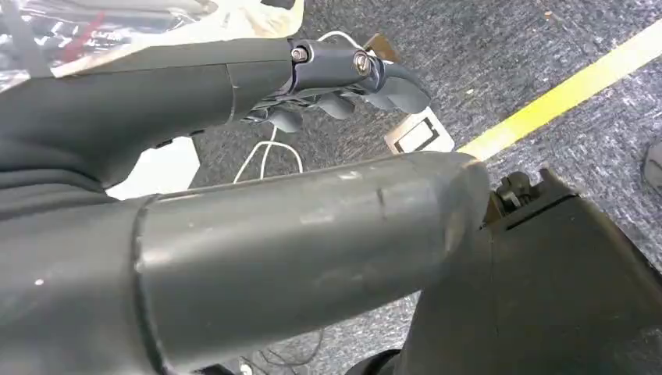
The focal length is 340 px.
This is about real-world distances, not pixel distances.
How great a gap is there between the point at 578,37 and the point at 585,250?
0.578 m

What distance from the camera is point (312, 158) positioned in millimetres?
829

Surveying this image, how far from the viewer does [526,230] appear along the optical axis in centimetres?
15.9

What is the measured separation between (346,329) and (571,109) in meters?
0.616

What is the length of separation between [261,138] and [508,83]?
626 mm

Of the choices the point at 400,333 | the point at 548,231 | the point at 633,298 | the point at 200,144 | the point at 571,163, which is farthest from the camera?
the point at 200,144

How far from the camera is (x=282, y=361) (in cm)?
85.9

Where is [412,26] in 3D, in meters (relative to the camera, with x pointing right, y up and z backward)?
(0.159, 0.343, -0.699)

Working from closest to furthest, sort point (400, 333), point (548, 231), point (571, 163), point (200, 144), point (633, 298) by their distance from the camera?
point (633, 298)
point (548, 231)
point (571, 163)
point (400, 333)
point (200, 144)

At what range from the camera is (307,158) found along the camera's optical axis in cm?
83.9

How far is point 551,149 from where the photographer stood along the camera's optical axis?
0.542 m

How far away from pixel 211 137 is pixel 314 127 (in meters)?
0.416

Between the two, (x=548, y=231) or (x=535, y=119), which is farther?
(x=535, y=119)

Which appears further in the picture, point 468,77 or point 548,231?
point 468,77

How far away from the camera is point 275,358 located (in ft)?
2.862

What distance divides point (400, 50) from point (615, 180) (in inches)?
17.86

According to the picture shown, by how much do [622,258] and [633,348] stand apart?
0.123 feet

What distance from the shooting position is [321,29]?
33.09 inches

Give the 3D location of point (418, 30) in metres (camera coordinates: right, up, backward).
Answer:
(0.170, 0.329, -0.691)

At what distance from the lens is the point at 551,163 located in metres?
0.540

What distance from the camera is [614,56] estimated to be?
19.85 inches

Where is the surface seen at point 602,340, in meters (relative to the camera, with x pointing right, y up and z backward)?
(0.066, -0.037, -0.082)

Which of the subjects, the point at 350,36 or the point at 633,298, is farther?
the point at 350,36
